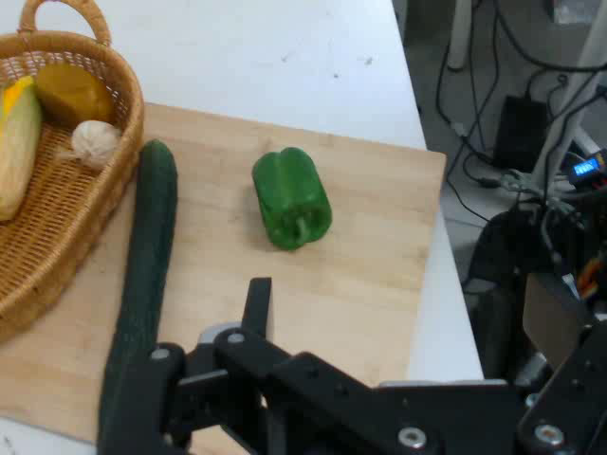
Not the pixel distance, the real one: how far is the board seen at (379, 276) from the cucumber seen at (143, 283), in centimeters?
~21.1 cm
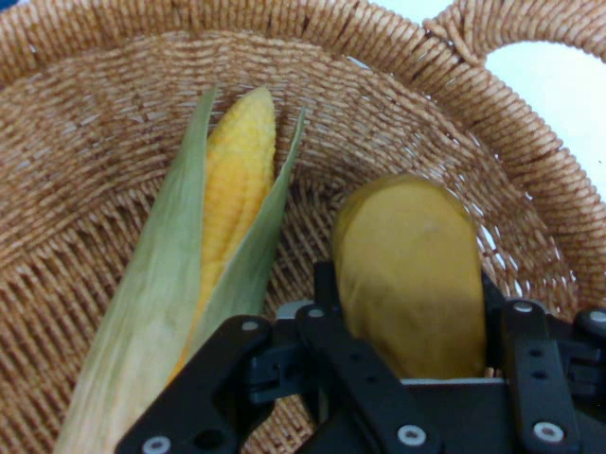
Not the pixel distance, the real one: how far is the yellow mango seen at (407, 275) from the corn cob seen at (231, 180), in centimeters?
~7.3 cm
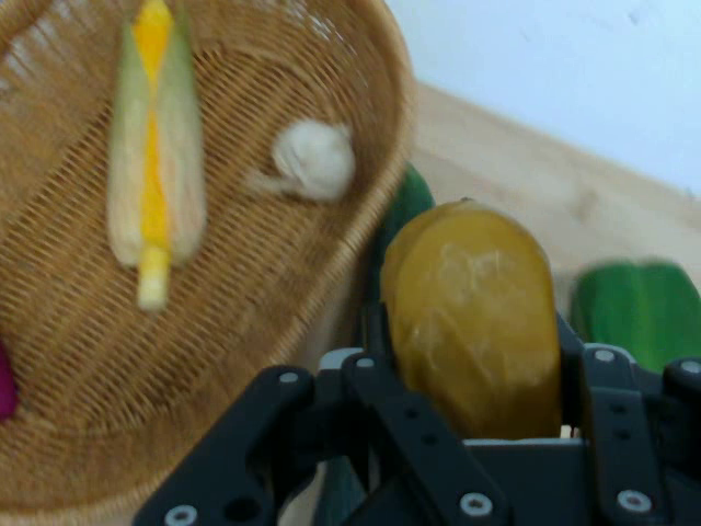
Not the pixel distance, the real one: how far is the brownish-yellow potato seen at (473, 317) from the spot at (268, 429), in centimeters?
~5.8 cm
